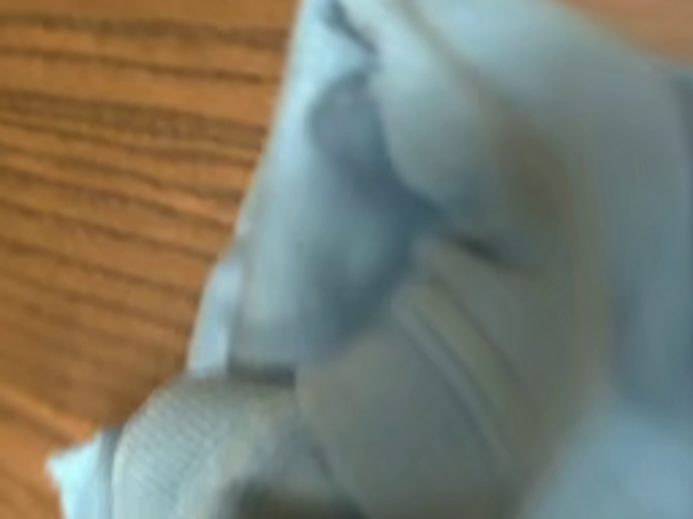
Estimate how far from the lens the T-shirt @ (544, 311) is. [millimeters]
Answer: 155 mm
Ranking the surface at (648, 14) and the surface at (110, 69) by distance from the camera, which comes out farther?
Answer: the surface at (110, 69)
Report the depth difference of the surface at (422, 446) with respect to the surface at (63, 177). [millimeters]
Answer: -33 mm
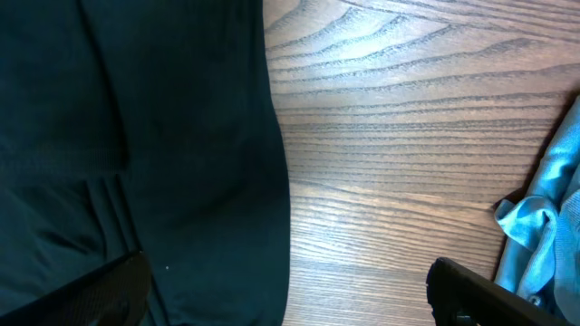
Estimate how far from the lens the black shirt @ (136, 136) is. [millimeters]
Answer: 193 mm
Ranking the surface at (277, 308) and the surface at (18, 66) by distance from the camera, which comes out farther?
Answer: the surface at (277, 308)
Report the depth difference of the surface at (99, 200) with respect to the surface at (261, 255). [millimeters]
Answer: -32 mm
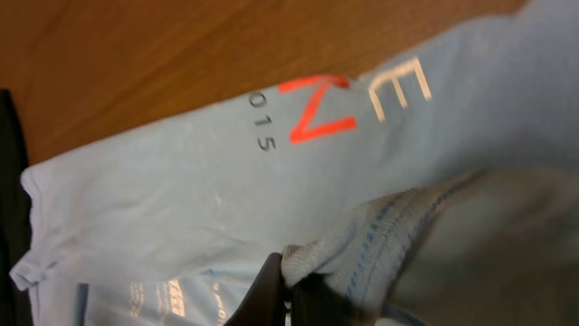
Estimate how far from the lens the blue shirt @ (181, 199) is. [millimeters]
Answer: 269 mm
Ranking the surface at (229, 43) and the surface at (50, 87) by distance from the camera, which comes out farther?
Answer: the surface at (50, 87)
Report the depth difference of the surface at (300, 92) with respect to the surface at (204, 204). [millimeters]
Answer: -49 mm
